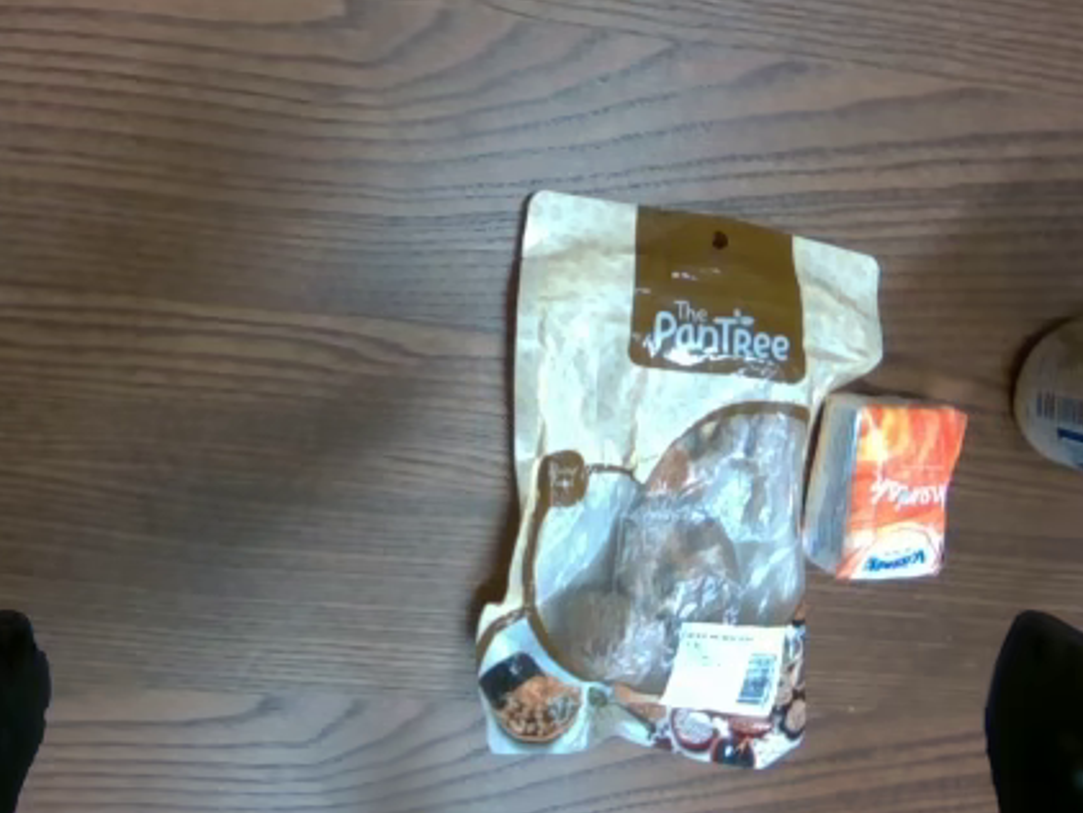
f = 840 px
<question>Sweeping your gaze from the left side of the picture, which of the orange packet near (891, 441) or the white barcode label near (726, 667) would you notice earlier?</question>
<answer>the white barcode label</answer>
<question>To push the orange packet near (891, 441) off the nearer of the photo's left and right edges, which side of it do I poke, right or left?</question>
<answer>left</answer>
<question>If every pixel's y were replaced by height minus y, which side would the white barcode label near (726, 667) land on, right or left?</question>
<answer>right</answer>
